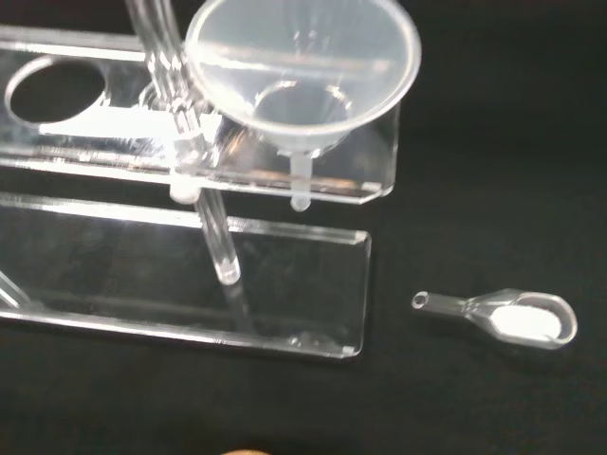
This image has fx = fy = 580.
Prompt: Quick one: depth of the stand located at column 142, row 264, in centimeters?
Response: It's roughly 42.3 cm from the lens.

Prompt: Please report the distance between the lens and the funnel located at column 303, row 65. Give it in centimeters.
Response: I'd estimate 26.4 cm.

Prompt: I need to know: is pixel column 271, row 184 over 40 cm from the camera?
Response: no

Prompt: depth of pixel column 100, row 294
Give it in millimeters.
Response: Somewhere near 412 mm.

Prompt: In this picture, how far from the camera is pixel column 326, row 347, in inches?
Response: About 15.4 in from the camera.

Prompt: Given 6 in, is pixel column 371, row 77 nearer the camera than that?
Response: no

